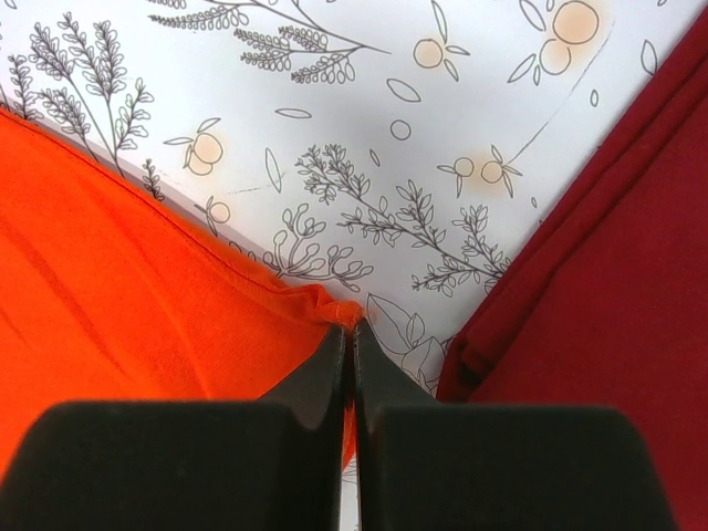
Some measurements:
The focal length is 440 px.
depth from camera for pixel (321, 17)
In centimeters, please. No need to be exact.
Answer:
12 cm
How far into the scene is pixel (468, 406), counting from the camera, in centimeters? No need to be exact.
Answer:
3 cm
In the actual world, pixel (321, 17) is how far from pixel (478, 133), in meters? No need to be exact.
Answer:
0.06 m
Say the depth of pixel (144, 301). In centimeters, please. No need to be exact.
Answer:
15 cm
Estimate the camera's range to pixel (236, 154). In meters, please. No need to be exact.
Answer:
0.14 m
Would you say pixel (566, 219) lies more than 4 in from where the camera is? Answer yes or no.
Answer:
yes
